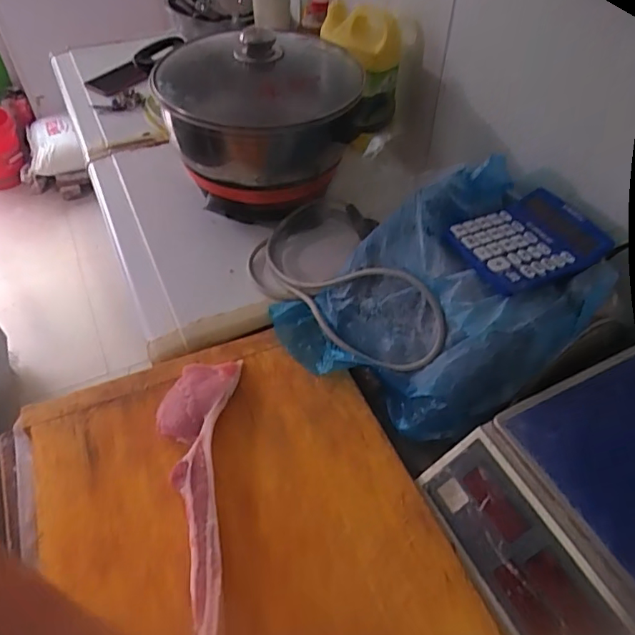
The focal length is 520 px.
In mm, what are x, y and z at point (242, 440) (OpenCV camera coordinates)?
(-79, 131, 548)

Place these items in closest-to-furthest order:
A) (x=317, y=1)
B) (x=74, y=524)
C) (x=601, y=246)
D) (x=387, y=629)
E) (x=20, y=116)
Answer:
1. (x=387, y=629)
2. (x=74, y=524)
3. (x=601, y=246)
4. (x=317, y=1)
5. (x=20, y=116)

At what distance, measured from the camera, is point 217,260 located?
3.168 feet

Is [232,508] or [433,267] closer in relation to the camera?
[232,508]

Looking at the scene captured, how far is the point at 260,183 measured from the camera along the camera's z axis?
71.6 cm

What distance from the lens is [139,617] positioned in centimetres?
43.6

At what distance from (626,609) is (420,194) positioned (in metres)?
0.442

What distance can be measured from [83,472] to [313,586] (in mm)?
256

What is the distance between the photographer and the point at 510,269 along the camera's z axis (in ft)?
1.798

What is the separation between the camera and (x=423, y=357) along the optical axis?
22.81 inches

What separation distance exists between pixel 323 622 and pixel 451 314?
0.319m

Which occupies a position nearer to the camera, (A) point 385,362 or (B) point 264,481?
(B) point 264,481

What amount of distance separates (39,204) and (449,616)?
2.473 m

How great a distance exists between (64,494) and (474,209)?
1.828 ft

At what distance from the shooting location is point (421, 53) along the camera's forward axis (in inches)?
32.31

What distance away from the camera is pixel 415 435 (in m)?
0.570

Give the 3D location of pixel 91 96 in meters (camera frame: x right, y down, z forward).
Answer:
(-0.458, -0.446, 1.047)

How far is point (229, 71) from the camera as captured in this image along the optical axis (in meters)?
0.715

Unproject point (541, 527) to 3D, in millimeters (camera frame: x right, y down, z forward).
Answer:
(199, 186, 459)

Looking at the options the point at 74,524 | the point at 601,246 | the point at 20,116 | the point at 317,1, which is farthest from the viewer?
the point at 20,116

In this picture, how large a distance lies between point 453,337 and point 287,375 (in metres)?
0.194

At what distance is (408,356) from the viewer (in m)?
0.580

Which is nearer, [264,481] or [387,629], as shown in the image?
[387,629]
